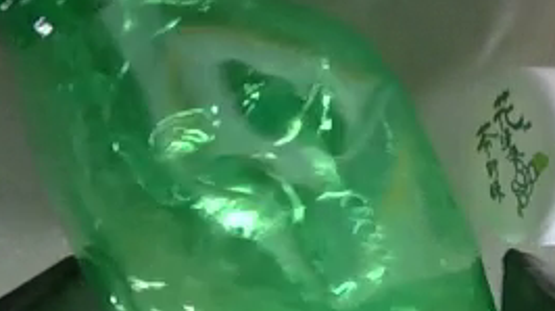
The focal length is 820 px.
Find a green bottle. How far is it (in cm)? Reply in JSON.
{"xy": [270, 234], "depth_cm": 11.3}
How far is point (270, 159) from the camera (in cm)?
11.2
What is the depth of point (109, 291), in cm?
11.9
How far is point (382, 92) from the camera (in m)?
0.121
